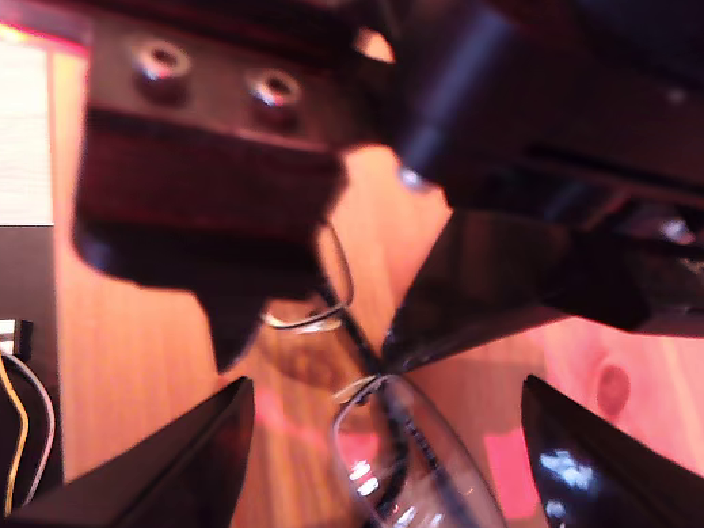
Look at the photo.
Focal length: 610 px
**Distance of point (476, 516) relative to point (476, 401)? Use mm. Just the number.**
31

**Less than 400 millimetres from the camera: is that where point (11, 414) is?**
no

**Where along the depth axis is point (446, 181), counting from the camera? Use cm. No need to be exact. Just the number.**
7

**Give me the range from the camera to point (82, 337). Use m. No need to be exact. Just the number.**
0.16

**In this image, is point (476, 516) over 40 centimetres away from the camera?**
no

